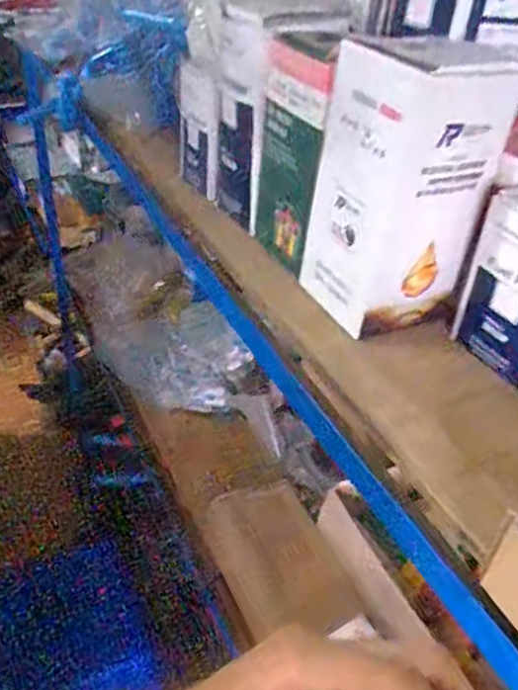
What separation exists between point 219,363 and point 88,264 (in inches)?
19.36

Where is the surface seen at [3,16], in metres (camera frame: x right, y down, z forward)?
(-0.566, -0.728, 1.306)

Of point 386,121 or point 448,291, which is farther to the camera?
point 448,291

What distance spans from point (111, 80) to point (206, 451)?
71.2 centimetres

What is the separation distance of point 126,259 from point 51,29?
0.492 metres

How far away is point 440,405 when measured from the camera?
46.4cm

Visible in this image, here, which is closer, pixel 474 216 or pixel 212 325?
pixel 474 216

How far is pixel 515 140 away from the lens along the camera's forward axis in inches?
21.03

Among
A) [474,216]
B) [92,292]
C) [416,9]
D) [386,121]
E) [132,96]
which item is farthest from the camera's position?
[92,292]

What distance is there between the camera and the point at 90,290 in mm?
1444

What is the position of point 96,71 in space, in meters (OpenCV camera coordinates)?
(-0.261, -0.439, 0.952)

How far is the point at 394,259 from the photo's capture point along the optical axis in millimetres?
487

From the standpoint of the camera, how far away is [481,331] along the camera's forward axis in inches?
19.30

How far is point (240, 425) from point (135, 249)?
1.653 feet

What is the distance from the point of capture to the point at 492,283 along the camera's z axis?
471 millimetres

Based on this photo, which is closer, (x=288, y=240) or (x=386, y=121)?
(x=386, y=121)

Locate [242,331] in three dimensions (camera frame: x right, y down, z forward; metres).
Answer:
(-0.032, -0.025, 1.141)

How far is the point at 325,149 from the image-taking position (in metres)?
0.496

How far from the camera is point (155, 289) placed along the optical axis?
51.98 inches

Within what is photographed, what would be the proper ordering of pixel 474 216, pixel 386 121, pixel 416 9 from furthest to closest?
pixel 416 9 → pixel 474 216 → pixel 386 121

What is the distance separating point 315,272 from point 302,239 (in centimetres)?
3.4

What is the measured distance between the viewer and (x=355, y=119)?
0.457 metres

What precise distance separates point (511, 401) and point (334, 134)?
0.815ft
